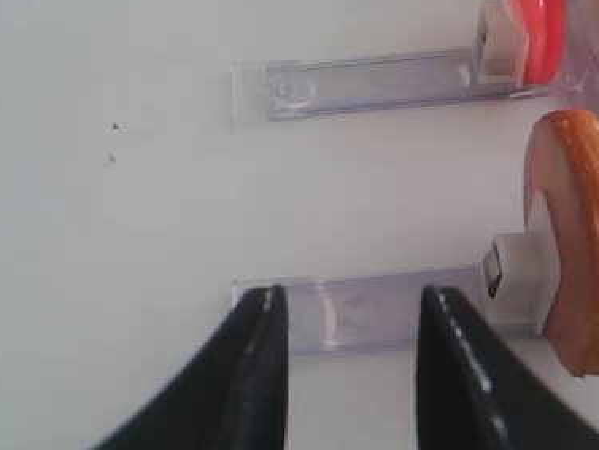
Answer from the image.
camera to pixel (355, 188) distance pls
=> Close to 366 millimeters.
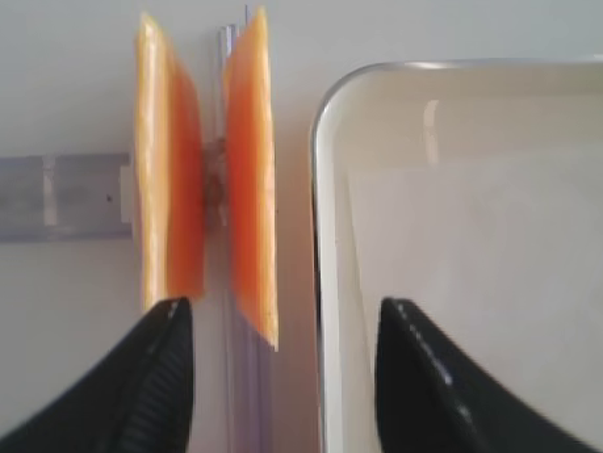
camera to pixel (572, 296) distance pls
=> Close to 271 millimeters.
